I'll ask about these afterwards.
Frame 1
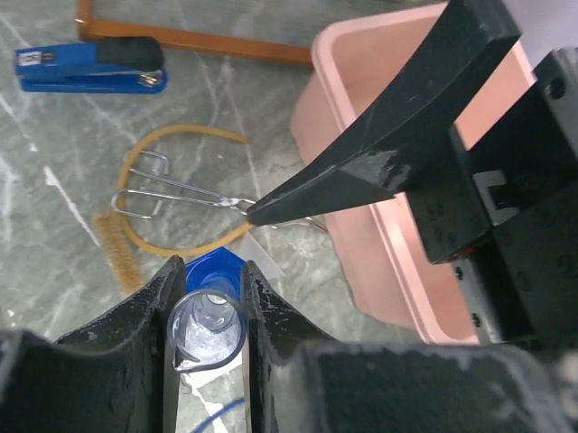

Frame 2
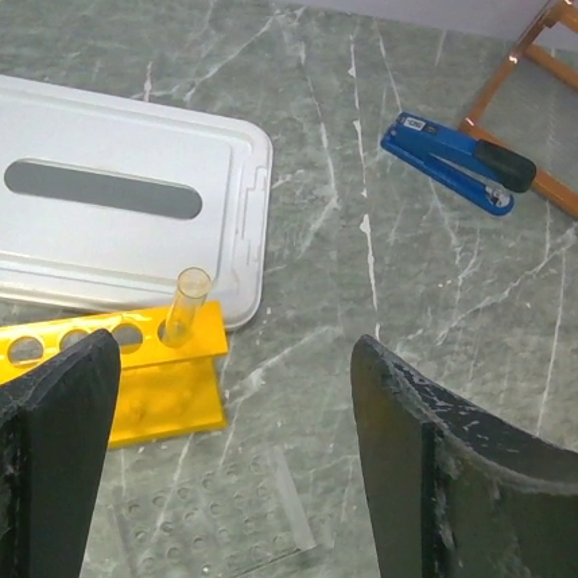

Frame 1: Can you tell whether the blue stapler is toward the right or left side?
left

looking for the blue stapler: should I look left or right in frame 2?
right

